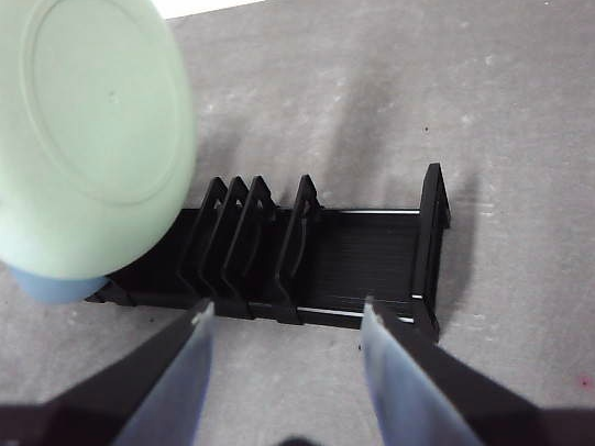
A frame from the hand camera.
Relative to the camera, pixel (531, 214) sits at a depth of 42.4 cm.
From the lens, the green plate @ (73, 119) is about 29.2 cm away.
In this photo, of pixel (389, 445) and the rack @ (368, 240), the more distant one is the rack @ (368, 240).
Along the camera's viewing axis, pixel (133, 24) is 32.5 cm out.
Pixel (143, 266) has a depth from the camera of 53.3 cm.
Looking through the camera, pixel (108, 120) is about 31.1 cm away.
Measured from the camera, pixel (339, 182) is 51.9 cm away.
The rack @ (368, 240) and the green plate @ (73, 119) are 27.2 cm apart.
